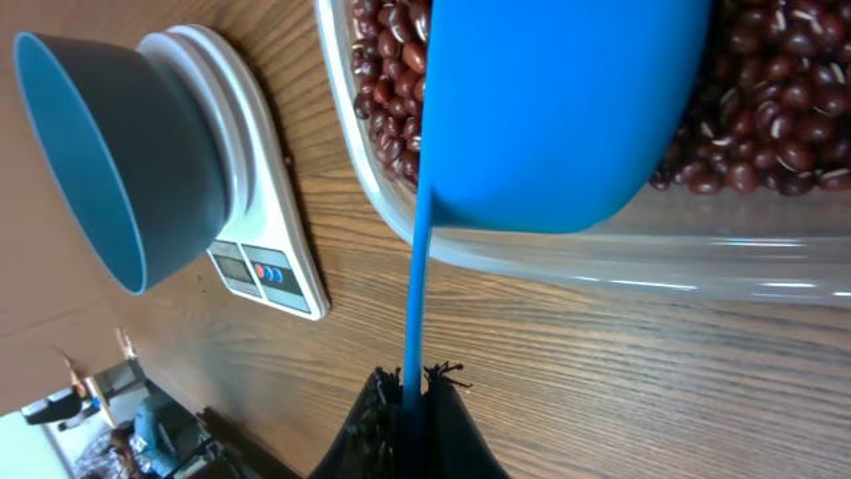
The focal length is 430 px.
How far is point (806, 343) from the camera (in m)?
0.142
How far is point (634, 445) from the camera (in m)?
0.199
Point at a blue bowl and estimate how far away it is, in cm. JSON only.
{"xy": [116, 120], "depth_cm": 22.0}
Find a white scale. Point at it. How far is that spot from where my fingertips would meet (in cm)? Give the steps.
Where the fingertips would meet: pixel (420, 396), depth: about 9.5 cm
White scale: pixel (258, 252), depth: about 33.4 cm
Ahead = object depth - fingertip depth = 33.4 - 9.5 = 23.9 cm
Right of the fingertips: about -12.6 cm
Down from the fingertips: about -2.4 cm
Distance = sqrt(ahead^2 + right^2 + down^2) = sqrt(23.9^2 + (-12.6)^2 + (-2.4)^2) = 27.1 cm
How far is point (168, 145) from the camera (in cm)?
23.9
